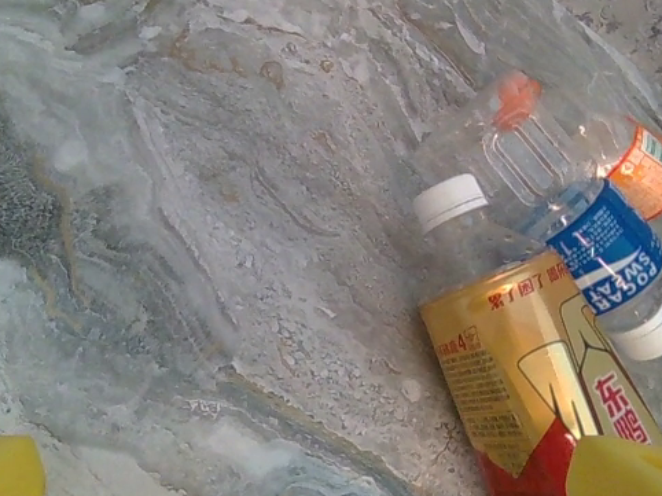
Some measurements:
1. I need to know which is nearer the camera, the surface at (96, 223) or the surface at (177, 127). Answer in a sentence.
Between the surface at (96, 223) and the surface at (177, 127), the one closer to the camera is the surface at (96, 223).
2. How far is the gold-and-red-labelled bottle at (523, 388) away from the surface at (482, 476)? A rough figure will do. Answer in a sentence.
Going straight from the gold-and-red-labelled bottle at (523, 388) to the surface at (482, 476) covers 2 inches.
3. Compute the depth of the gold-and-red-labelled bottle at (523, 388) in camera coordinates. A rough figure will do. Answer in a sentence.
Relative to the camera, the gold-and-red-labelled bottle at (523, 388) sits at a depth of 8 inches.
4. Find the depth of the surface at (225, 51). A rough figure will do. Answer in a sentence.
The depth of the surface at (225, 51) is 10 inches.
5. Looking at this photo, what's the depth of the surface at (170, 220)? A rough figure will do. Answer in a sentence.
The surface at (170, 220) lies at roughly 9 inches from the camera.
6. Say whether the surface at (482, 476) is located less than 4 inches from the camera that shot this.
No
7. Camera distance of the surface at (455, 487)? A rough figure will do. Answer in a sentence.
The photo places the surface at (455, 487) at a depth of 9 inches.
